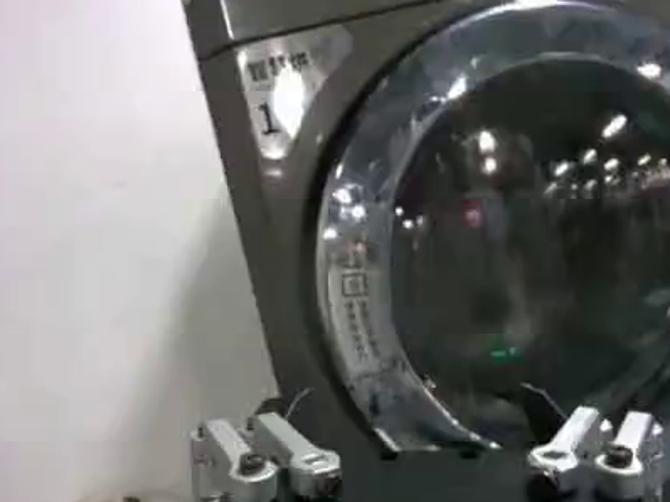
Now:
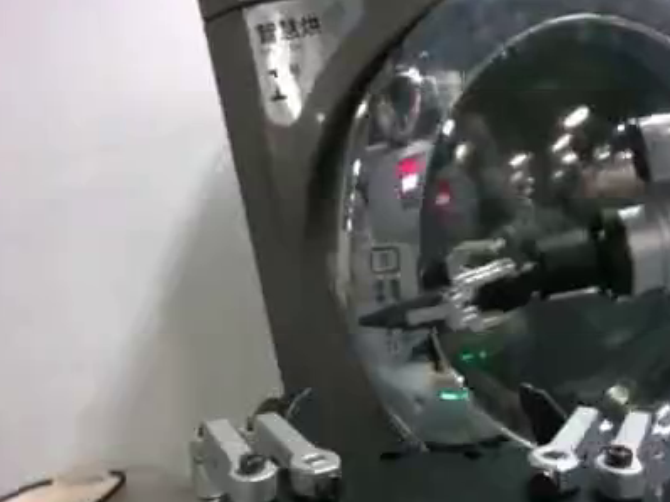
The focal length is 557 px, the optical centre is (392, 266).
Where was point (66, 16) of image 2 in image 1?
[74, 54]
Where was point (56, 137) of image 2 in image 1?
[66, 171]
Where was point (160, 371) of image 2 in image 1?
[173, 396]
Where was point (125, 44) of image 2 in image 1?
[130, 79]
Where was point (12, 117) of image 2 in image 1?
[24, 153]
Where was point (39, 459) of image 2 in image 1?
[56, 489]
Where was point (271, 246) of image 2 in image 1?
[269, 275]
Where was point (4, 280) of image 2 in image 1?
[19, 312]
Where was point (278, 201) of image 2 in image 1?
[274, 231]
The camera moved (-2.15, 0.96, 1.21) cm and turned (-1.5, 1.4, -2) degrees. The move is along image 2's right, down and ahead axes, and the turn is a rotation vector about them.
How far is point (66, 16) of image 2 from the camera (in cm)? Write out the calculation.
In image 1: (74, 54)
Lens distortion: small
Without the rotation = (74, 54) rotated by (1.5, -1.4, 2) degrees = (60, 22)
Shift in x = 60 - 66 = -6 px, too small to triangulate
Estimated depth ≈ 120.7 cm
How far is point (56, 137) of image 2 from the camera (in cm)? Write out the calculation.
In image 1: (66, 171)
Lens distortion: small
Without the rotation = (66, 171) rotated by (1.5, -1.4, 2) degrees = (50, 143)
Shift in x = 50 - 56 = -6 px, too small to triangulate
Estimated depth ≈ 123.2 cm
